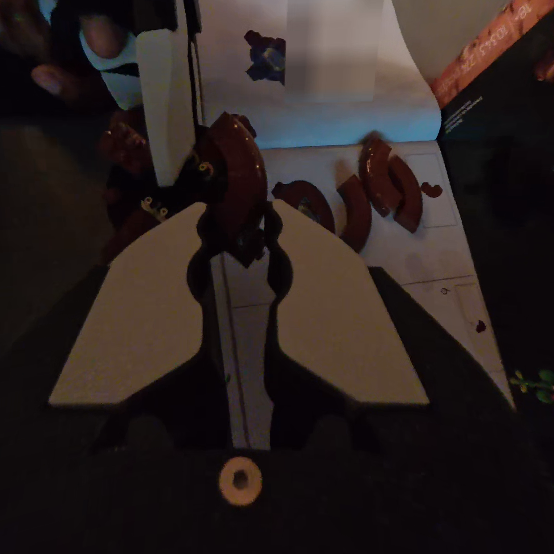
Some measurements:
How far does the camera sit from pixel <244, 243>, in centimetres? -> 14.0 cm
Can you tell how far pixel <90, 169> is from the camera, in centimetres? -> 20.0 cm
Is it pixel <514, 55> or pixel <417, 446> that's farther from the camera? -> pixel <514, 55>
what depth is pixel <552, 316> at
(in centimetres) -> 21.0 cm
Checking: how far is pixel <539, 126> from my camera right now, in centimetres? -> 19.8 cm
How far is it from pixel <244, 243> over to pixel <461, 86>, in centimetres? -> 20.5 cm
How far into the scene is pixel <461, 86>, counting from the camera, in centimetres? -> 24.0 cm
